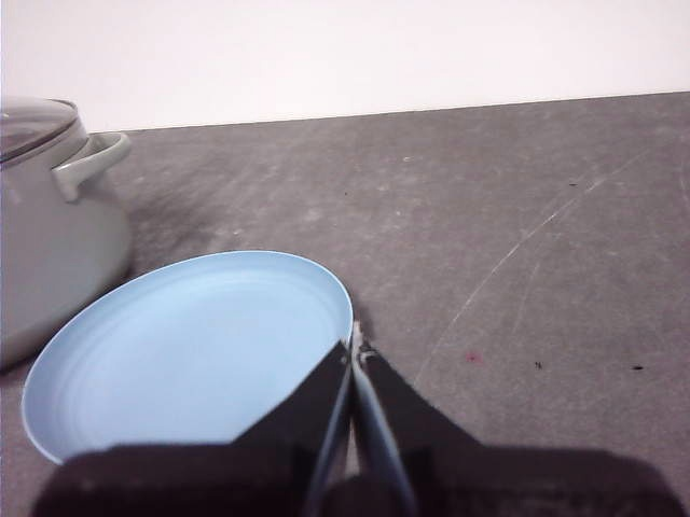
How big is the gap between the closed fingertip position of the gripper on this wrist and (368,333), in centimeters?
19.0

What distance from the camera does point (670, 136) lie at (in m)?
0.536

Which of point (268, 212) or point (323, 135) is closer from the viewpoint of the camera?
point (268, 212)

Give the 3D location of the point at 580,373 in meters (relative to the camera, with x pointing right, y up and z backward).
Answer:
(0.127, -0.065, -0.273)

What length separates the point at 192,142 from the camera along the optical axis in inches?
29.01

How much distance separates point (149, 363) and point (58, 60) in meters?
0.706

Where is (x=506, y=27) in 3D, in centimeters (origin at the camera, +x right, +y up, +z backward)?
(20.3, 30.6, -65.1)

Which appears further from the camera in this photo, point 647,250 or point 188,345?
point 647,250

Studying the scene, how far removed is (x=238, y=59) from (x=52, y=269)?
523mm

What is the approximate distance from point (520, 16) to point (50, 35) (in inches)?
27.95

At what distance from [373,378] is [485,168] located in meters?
0.460

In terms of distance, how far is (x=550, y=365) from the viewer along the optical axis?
0.280 m

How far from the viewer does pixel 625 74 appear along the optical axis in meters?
0.658

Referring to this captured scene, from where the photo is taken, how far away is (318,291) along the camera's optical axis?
0.350 m

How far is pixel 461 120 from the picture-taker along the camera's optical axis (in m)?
0.673

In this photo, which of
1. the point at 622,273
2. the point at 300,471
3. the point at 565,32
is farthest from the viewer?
the point at 565,32

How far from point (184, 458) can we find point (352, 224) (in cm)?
40.4

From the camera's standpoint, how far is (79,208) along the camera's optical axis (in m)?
0.338

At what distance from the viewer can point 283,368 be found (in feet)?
0.970

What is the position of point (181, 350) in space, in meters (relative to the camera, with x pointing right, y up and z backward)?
(-0.114, -0.062, -0.323)

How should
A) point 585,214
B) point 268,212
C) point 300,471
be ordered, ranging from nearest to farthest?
point 300,471 → point 585,214 → point 268,212

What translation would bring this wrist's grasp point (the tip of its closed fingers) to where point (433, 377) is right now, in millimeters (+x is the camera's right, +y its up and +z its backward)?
(47, -45, -149)

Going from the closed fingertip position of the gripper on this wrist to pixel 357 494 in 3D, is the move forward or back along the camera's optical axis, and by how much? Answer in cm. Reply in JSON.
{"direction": "back", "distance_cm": 4.0}

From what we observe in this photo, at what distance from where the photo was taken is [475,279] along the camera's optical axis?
1.173 feet

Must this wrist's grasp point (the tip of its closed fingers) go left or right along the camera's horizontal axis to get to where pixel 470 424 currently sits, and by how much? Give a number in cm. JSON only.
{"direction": "right", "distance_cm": 6.1}

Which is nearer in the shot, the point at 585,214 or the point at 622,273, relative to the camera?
the point at 622,273

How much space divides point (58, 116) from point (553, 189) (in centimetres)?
43.1
